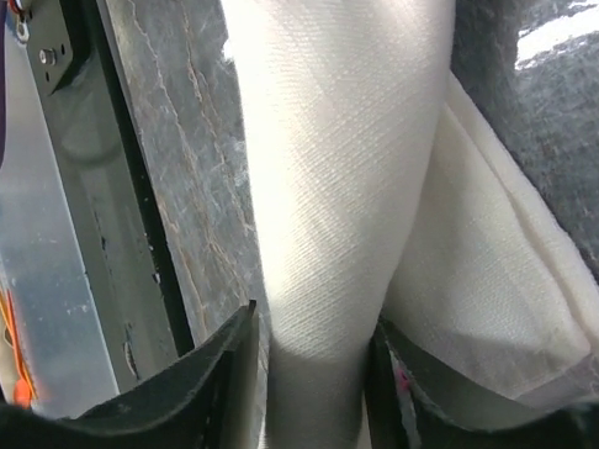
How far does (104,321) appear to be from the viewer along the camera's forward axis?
353 mm

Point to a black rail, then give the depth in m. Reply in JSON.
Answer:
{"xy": [122, 178], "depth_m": 0.281}

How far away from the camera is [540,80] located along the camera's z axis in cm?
10.2

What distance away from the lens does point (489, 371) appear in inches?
4.81

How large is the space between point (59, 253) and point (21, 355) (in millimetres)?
348

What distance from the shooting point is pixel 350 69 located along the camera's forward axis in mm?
101

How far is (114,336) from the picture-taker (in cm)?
34.3

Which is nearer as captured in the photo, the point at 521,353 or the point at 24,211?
the point at 521,353

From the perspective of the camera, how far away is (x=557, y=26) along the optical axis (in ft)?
0.320

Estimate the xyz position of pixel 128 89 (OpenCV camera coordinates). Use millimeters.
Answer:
(-88, -70, 256)

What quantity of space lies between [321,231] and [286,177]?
14 mm

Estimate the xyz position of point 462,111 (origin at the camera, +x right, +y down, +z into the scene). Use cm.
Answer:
(3.9, -2.7, 11.6)

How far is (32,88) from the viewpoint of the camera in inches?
14.71

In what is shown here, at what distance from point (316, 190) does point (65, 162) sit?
29.8 centimetres

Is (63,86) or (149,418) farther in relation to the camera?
(63,86)

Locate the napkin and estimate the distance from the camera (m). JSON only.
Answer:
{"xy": [330, 142], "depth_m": 0.103}

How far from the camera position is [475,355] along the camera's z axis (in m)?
0.125

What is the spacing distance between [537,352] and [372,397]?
4.1cm

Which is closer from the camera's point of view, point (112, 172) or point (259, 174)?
point (259, 174)
